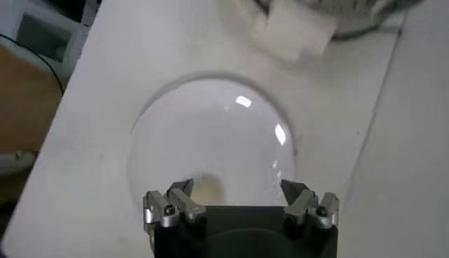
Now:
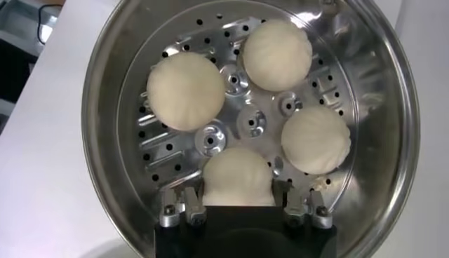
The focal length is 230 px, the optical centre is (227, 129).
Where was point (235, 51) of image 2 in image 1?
out of view
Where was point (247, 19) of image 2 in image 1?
out of view
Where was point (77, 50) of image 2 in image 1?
out of view
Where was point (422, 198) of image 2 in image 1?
[440, 92]
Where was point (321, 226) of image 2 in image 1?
on the gripper
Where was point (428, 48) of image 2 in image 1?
out of view
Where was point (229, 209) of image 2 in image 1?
on the gripper
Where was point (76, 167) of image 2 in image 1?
[165, 21]
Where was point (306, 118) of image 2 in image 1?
out of view
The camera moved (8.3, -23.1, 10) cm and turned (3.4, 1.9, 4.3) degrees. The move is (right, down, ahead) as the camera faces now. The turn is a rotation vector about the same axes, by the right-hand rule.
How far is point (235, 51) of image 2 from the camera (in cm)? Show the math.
Same point in image 1: out of view, so can't triangulate
Estimated depth ≈ 25.7 cm
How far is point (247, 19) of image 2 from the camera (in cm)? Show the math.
Same point in image 1: out of view, so can't triangulate
Estimated depth ≈ 26.2 cm
